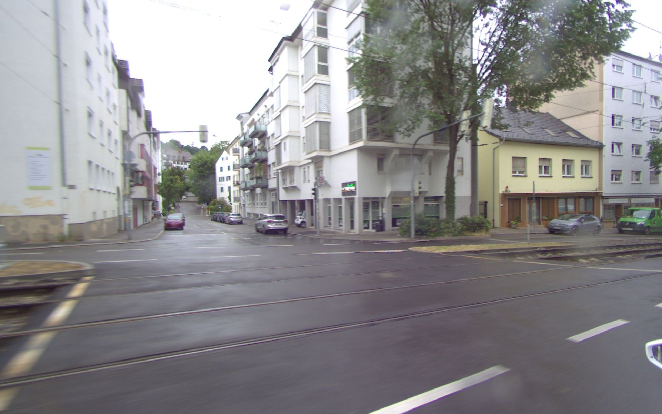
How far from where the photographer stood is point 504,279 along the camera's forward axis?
720 centimetres

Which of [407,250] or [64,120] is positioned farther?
[64,120]

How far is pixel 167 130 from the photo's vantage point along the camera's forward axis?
18.7 m

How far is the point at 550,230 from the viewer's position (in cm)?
2491

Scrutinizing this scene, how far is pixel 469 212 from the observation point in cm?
2293

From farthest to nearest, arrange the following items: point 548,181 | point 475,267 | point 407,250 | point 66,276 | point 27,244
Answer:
point 548,181 → point 27,244 → point 407,250 → point 475,267 → point 66,276

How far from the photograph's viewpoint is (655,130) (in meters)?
37.7

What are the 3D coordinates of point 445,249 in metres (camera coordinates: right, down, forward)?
(4.05, 1.40, 12.31)

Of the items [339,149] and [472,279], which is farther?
[339,149]

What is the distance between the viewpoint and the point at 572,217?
2487cm

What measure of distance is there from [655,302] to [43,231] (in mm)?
20977

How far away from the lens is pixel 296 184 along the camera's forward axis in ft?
105

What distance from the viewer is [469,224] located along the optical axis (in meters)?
21.3

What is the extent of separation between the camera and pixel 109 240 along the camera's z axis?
1575 centimetres

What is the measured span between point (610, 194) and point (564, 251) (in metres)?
28.2

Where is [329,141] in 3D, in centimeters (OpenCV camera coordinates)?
(-35, -496, 2576)

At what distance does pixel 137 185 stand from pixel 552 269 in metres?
37.4

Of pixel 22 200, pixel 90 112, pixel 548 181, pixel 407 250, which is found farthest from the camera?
pixel 548 181

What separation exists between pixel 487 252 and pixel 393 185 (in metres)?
11.8

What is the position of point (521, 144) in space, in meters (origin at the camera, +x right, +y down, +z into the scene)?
(16.03, -5.32, 29.00)

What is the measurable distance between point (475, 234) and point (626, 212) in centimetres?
1884

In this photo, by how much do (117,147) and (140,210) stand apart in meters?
19.0

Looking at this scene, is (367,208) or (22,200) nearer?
(22,200)
